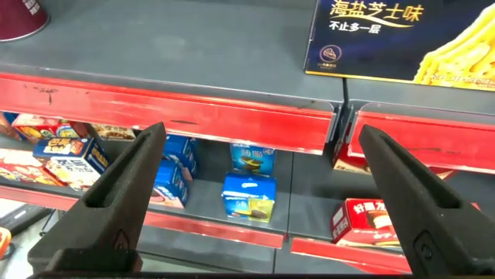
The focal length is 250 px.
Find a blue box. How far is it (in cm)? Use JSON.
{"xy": [250, 190], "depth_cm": 47.5}
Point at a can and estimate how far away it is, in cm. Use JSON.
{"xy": [23, 14], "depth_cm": 25.8}
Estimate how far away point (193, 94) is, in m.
0.22
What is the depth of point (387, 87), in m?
0.21
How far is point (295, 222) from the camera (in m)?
0.56
